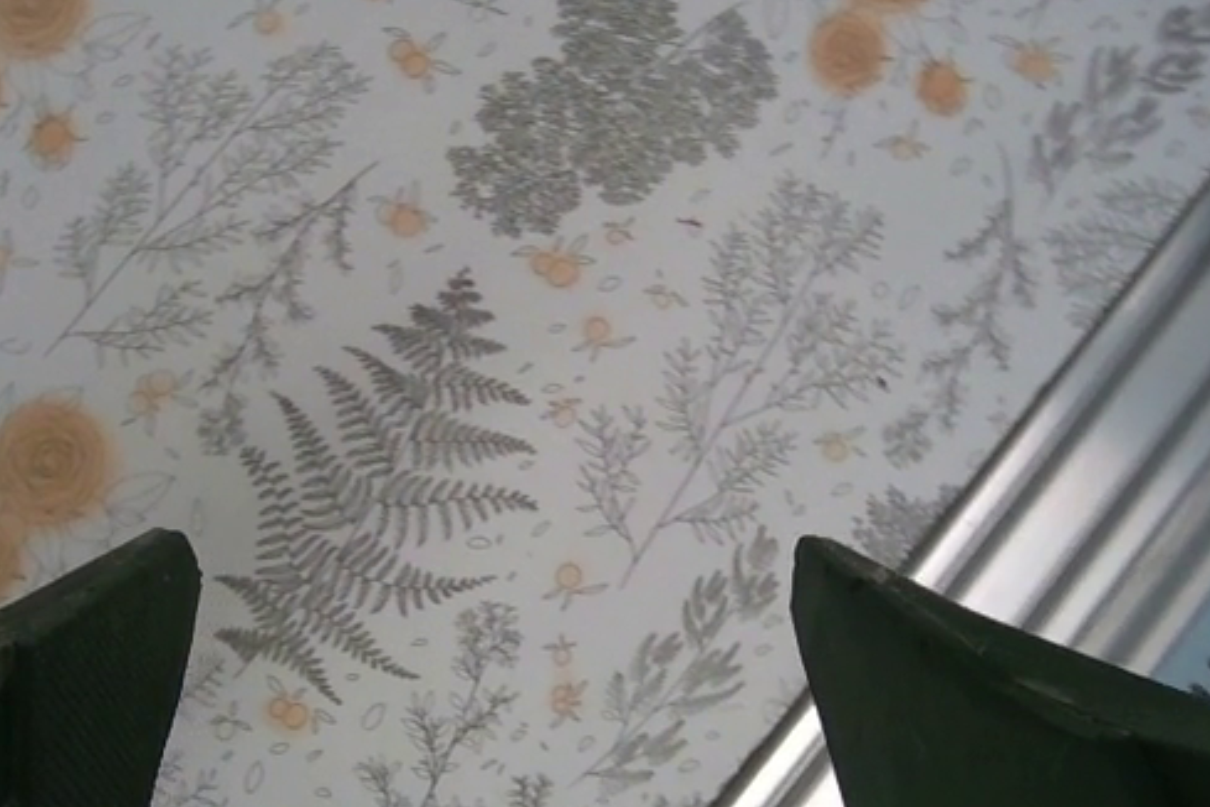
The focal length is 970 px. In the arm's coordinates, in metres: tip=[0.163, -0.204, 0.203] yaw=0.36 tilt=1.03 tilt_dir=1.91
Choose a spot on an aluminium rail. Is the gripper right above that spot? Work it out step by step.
Aluminium rail: at (1085, 578)
Where the gripper would land: (474, 570)
Offset right in the picture ~ 0.221 m
Offset up in the picture ~ -0.003 m
Picture right, in the arm's axes = (cos(yaw), sin(yaw)) = (cos(0.36), sin(0.36)) = (0.936, 0.352)
Picture up, in the arm's axes = (-sin(yaw), cos(yaw)) = (-0.352, 0.936)
Move = offset right * picture right + offset up * picture up = 0.221 * (0.936, 0.352) + (-0.003) * (-0.352, 0.936) = (0.208, 0.075) m
New position = tip + move = (0.163, -0.204) + (0.208, 0.075) = (0.371, -0.129) m
Distance to move = sqrt(0.208**2 + 0.075**2) = 0.221 m
Lined up (within 0.02 m)? 0.221 >= 0.02, so no
